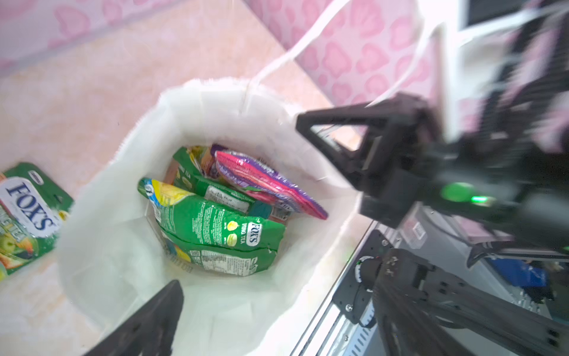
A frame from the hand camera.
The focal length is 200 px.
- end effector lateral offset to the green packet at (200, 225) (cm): left 8
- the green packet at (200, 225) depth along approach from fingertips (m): 0.11
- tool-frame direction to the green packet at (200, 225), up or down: down
